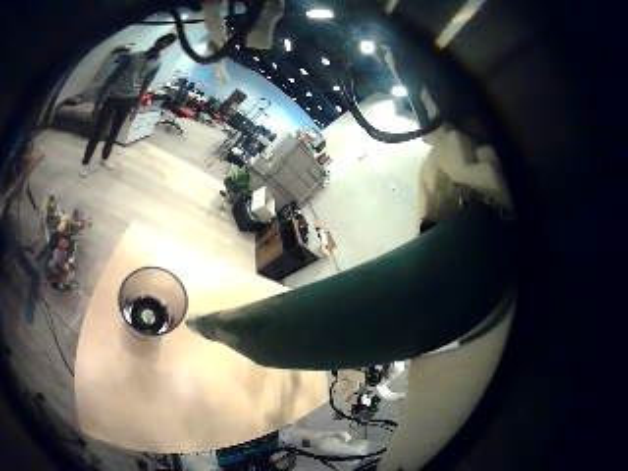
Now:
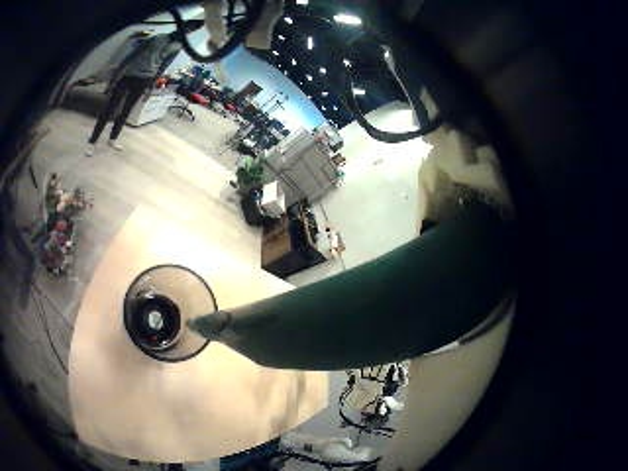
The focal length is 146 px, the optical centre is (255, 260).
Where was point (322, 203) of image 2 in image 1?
[311, 204]
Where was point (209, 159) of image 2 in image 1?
[198, 171]
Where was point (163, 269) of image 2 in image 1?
[149, 271]
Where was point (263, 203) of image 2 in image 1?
[253, 209]
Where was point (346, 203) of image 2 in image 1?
[334, 202]
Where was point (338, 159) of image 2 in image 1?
[323, 159]
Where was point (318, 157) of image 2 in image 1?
[303, 160]
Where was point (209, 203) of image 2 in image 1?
[201, 213]
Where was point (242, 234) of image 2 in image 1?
[235, 241]
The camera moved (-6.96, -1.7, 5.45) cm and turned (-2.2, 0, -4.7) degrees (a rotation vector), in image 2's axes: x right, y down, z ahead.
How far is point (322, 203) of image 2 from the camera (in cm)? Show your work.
Match in image 1: (311, 204)
Lens distortion: too large to triangulate
Estimated depth ≈ 206.7 cm
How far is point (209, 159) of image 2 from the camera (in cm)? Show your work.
Match in image 1: (198, 171)
Lens distortion: too large to triangulate
Estimated depth ≈ 200.0 cm
